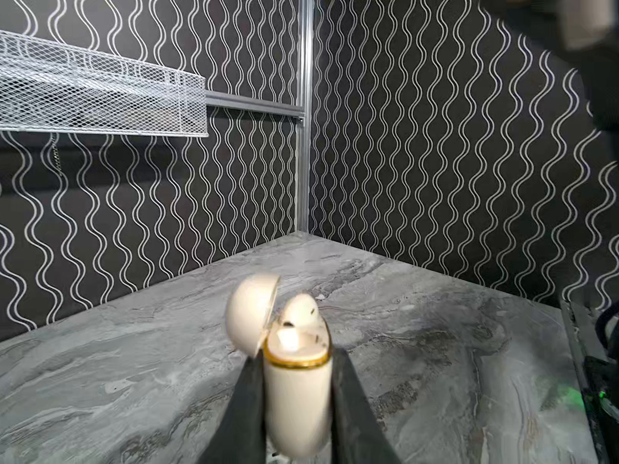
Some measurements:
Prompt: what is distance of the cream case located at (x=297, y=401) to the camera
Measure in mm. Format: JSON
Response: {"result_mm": 75}

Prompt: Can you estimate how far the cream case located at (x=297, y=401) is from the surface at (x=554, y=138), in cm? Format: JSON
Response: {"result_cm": 70}

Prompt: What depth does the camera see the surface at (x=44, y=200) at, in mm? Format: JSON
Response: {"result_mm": 443}

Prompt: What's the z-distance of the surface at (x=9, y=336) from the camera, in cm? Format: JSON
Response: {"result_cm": 44}

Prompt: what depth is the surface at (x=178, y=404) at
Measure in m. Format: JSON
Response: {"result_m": 0.33}

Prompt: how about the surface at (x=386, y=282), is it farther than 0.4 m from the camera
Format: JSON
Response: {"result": true}

